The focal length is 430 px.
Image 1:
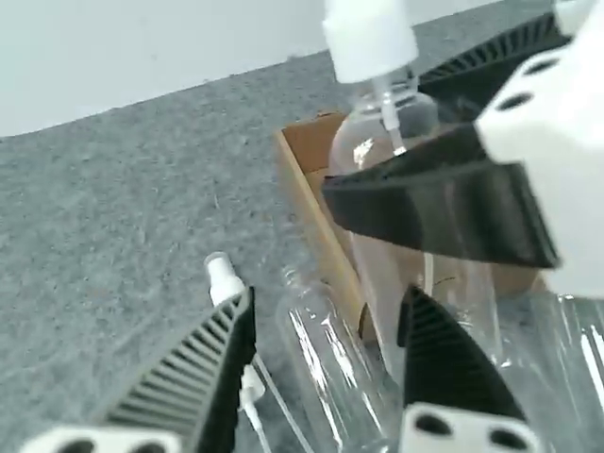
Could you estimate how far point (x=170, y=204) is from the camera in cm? 40cm
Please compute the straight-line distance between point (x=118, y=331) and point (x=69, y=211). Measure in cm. 16cm
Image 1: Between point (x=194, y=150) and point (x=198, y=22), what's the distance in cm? 17cm
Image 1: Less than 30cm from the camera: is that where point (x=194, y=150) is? Nope
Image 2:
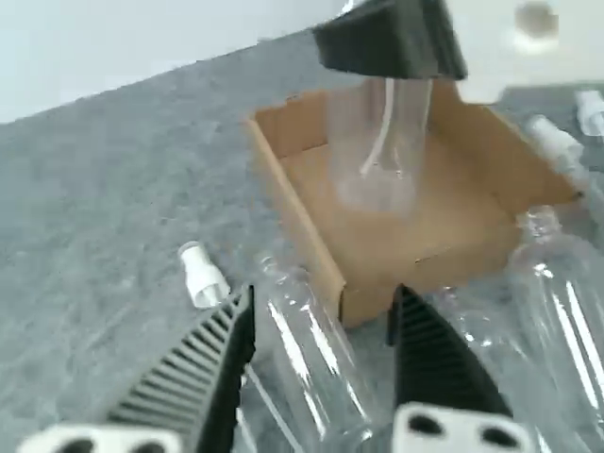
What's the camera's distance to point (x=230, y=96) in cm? 45cm
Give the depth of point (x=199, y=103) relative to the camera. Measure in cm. 44cm
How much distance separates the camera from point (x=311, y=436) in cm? 21cm
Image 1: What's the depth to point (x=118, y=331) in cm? 31cm
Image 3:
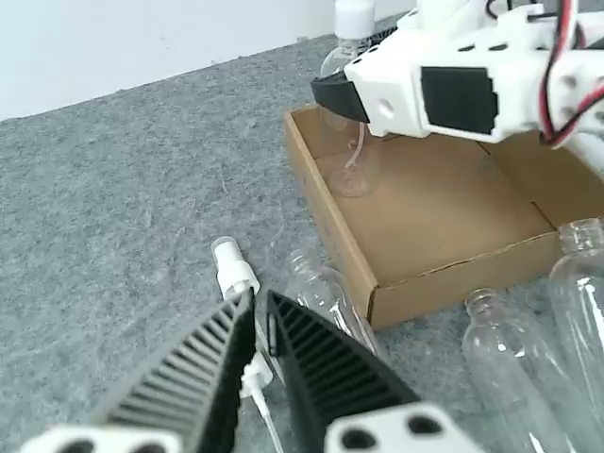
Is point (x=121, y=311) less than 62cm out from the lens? Yep
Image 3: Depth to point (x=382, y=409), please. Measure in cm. 8cm
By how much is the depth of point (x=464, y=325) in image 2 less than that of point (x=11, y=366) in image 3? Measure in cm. 6cm
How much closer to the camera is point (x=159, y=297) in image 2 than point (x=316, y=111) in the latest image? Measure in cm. 6cm
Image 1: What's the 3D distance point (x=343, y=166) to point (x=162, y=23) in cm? 45cm
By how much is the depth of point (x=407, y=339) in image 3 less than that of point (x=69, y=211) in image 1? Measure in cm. 12cm
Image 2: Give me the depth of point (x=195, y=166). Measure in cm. 38cm
